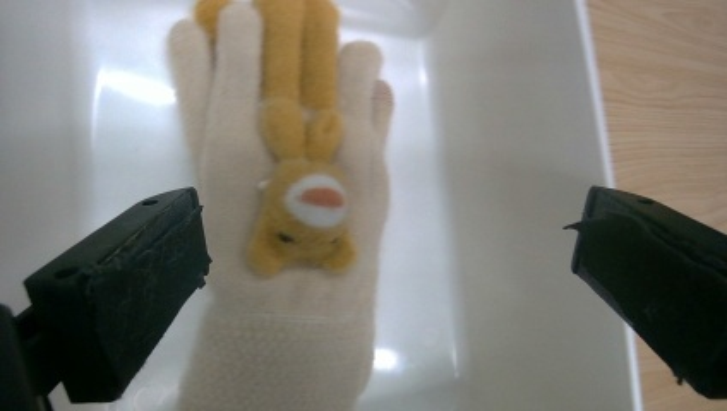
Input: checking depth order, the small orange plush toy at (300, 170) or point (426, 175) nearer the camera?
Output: small orange plush toy at (300, 170)
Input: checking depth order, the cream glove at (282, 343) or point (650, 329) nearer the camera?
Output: point (650, 329)
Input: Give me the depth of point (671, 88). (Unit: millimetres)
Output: 326
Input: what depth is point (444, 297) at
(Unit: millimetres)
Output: 215
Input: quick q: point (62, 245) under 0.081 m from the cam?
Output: No.
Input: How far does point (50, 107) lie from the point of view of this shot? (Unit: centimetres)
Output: 14.8
